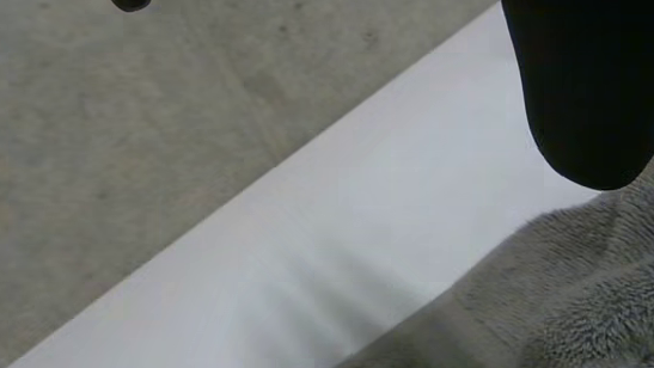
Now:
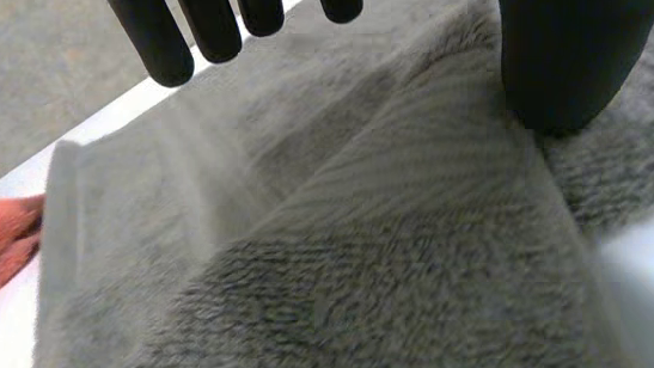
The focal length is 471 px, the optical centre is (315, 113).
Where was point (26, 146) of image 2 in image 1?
[2, 356]
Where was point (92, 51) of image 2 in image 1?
[78, 254]
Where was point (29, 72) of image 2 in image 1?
[13, 280]
